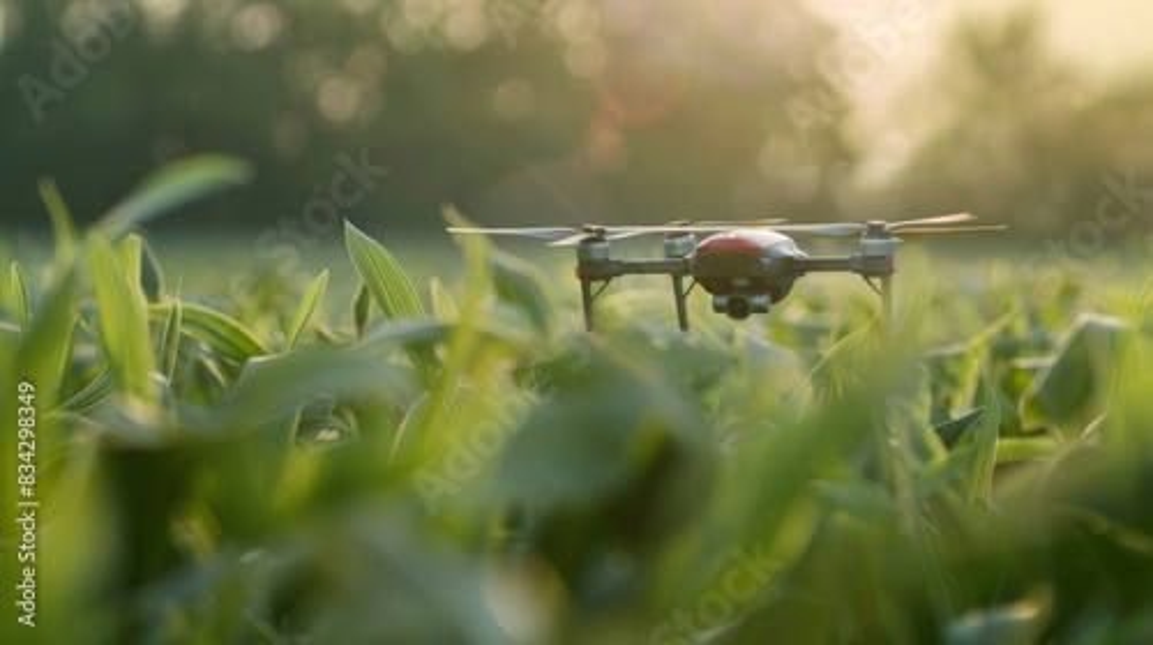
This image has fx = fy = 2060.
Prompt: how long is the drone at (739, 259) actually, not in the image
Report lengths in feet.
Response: 1.5

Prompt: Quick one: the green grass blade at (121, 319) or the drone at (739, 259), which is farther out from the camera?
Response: drone

